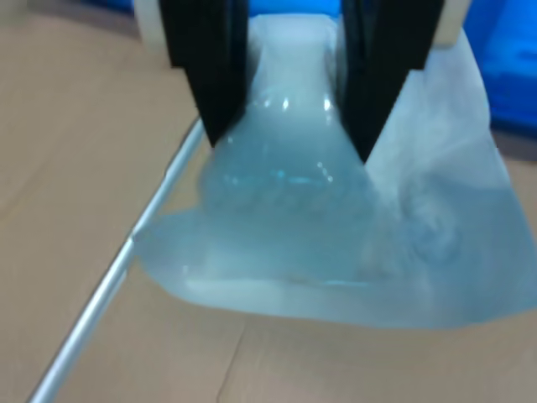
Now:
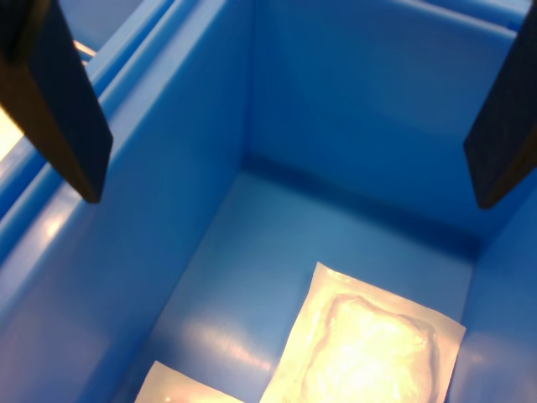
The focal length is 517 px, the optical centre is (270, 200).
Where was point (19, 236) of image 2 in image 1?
out of view
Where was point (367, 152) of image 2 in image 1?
out of view
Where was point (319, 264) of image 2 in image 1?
out of view
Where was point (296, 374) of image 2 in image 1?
out of view
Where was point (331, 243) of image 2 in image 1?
out of view
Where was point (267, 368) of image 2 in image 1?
out of view
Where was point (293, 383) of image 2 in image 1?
out of view
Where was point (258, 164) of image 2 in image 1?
out of view
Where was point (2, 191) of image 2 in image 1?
out of view
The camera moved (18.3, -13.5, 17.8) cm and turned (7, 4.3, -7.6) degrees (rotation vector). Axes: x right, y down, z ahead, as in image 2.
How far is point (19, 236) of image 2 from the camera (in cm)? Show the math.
In image 1: out of view, so can't triangulate
Depth by eye ≈ 12.2 cm
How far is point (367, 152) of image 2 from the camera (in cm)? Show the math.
In image 1: out of view, so can't triangulate
Depth by eye ≈ 24.7 cm
